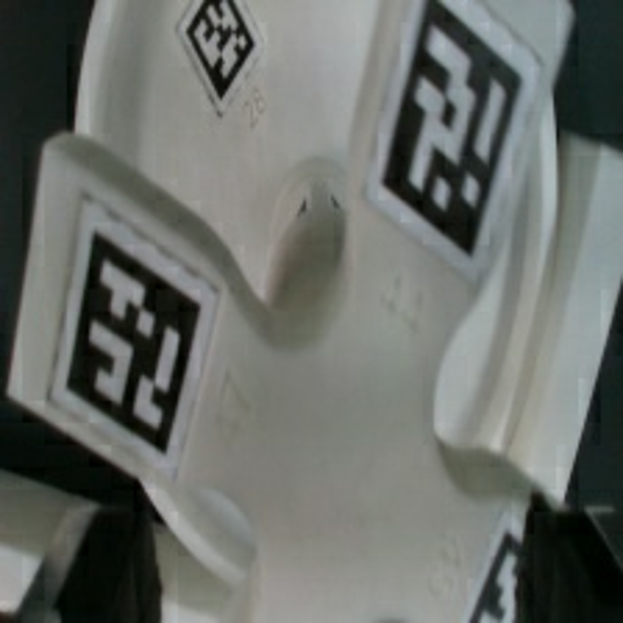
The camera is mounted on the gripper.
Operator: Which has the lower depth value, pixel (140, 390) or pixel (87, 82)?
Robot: pixel (140, 390)
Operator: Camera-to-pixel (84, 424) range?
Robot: around 86mm
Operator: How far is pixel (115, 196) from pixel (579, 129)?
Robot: around 199mm
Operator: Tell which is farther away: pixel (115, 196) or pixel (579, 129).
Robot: pixel (579, 129)
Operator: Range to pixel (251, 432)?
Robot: around 89mm
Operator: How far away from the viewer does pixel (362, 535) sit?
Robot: around 95mm
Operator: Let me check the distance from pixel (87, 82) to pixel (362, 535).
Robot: around 145mm
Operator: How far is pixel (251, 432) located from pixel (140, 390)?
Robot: around 22mm
